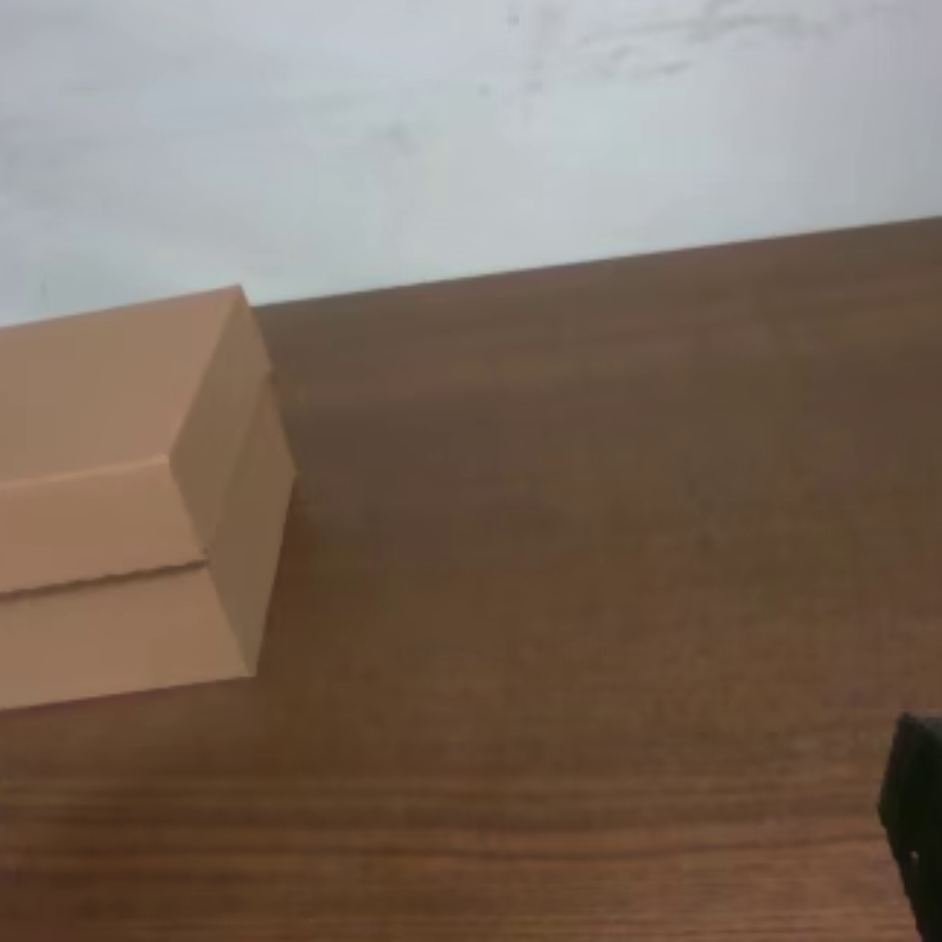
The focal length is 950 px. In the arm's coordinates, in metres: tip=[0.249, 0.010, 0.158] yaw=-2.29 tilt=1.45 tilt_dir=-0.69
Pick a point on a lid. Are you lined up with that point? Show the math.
Lid: pixel (4, 459)
Where the gripper would land if lowered vertically: below the image
Offset right in the image ≈ -0.158 m
Offset up in the image ≈ 0.191 m
Image right, in the arm's axes = (cos(yaw), sin(yaw)) = (cos(-2.29), sin(-2.29)) = (-0.659, -0.752)
Image up, in the arm's axes = (-sin(yaw), cos(yaw)) = (0.752, -0.659)
Move = offset right × image right + offset up × image up = -0.158 × (-0.659, -0.752) + 0.191 × (0.752, -0.659) = (0.248, -0.007) m
New position = tip + move = (0.249, 0.010) + (0.248, -0.007) = (0.497, 0.003) m
Distance to move = √(0.248² + (-0.007)²) = 0.248 m
Lined up (within 0.02 m)? 0.248 ≥ 0.02, so no
